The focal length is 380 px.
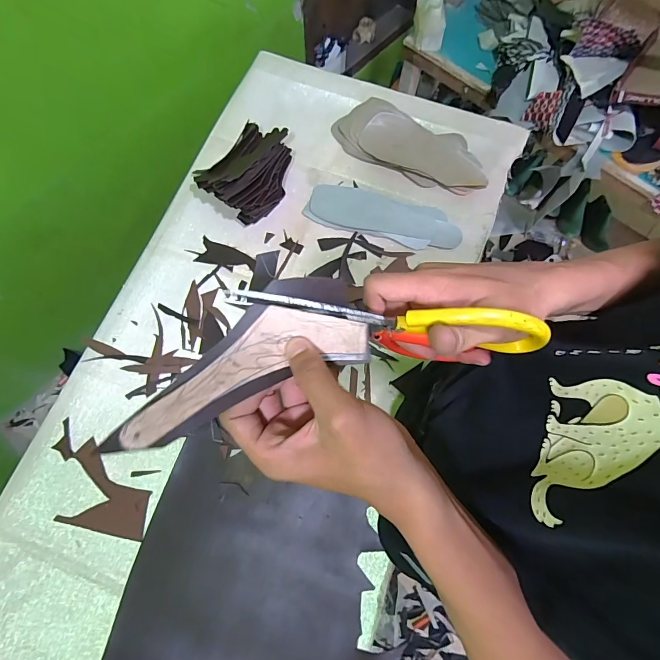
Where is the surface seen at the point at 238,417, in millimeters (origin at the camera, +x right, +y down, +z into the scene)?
(-58, 55, 242)

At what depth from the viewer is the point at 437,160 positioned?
75.7cm

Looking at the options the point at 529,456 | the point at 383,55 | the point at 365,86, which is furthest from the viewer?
the point at 383,55

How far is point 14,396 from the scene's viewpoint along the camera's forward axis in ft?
4.032

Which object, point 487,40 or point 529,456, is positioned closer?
point 529,456

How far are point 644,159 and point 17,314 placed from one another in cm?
162.4

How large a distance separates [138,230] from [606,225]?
1.460 metres

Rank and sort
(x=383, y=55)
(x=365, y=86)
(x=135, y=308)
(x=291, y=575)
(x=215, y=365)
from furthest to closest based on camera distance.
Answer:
(x=383, y=55), (x=365, y=86), (x=135, y=308), (x=291, y=575), (x=215, y=365)

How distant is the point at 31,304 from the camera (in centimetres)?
104.3

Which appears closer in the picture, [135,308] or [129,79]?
[135,308]

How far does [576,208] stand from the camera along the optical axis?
124.9 cm

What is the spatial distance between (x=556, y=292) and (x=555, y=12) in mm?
1122

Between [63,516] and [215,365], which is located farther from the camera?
[63,516]

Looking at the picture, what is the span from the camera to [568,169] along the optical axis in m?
0.968

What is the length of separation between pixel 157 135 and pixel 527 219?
4.402 ft

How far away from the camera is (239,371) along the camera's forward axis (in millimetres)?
233

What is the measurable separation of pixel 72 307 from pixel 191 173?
672 millimetres

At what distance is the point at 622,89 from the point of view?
0.845 metres

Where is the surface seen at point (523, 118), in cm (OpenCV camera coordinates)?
(47.6, -51.9, 93.9)

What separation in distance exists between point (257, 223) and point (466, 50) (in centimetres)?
76.0

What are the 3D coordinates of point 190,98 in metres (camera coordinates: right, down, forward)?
(-0.377, -0.622, 1.028)

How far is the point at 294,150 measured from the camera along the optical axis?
0.776 meters

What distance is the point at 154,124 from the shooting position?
3.383 ft
